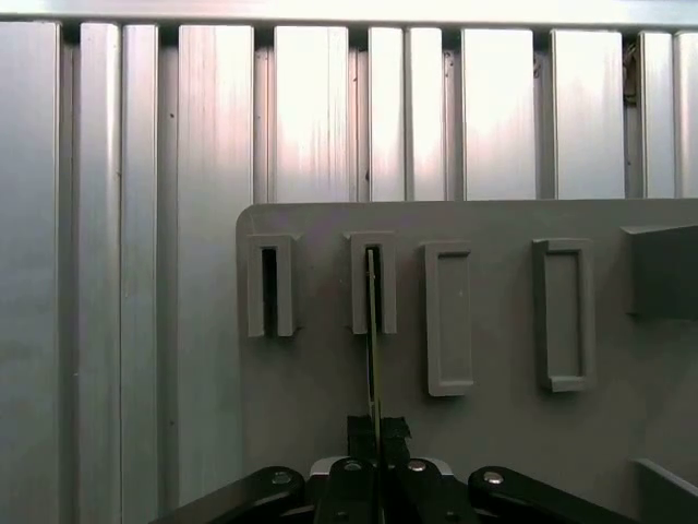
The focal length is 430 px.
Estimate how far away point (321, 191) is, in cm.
17.9
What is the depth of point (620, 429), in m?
0.175
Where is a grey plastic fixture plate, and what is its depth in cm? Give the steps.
Pixel: (519, 366)
Edges: (467, 202), (467, 474)
Size in the image = 474 - 202 = 272 px
Real size: about 10.9 cm
Depth = focal length * real size / size in the image = 430 * 10.9 / 272 = 17.2 cm
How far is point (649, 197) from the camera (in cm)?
18.5
